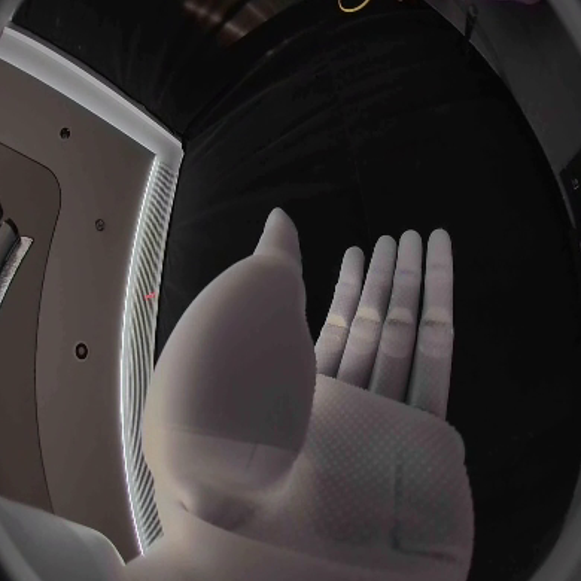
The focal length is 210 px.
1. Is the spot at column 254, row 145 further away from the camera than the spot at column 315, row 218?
Yes
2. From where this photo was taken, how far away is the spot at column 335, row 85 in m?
0.658
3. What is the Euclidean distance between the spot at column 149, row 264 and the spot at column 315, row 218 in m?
1.107
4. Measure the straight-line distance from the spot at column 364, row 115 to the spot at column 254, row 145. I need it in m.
0.534
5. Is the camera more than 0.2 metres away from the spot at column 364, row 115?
Yes
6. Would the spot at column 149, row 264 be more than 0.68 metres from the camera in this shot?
Yes
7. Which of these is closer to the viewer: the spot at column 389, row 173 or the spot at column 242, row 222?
spot at column 389, row 173
